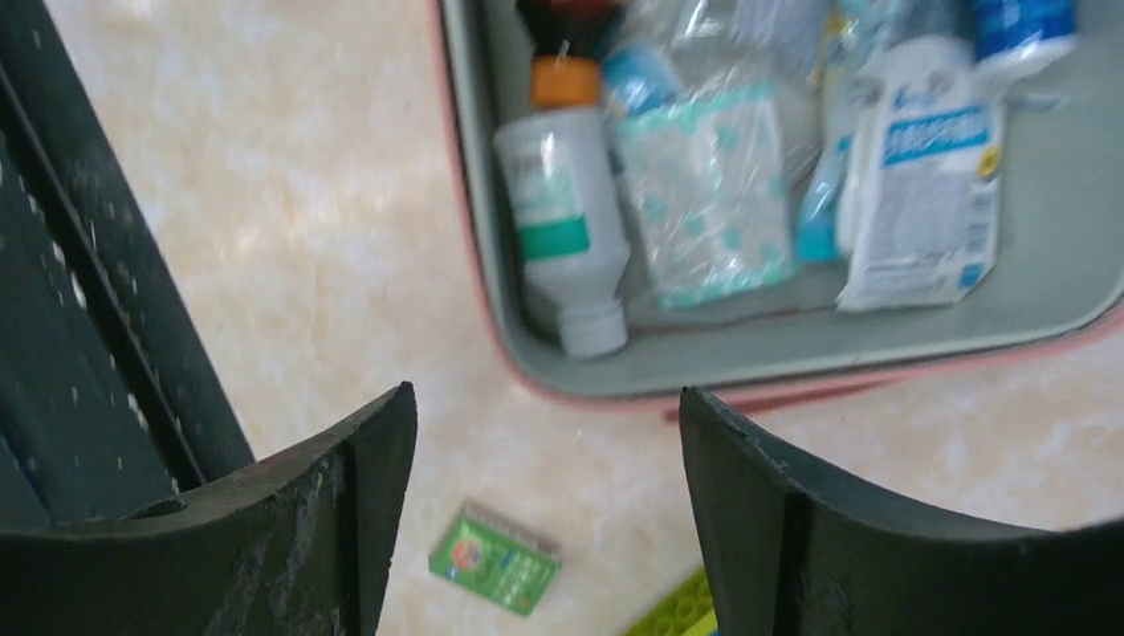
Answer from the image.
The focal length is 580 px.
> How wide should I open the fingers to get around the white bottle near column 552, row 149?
about 0.043 m
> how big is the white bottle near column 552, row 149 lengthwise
about 0.101 m
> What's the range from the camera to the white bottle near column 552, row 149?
about 0.224 m
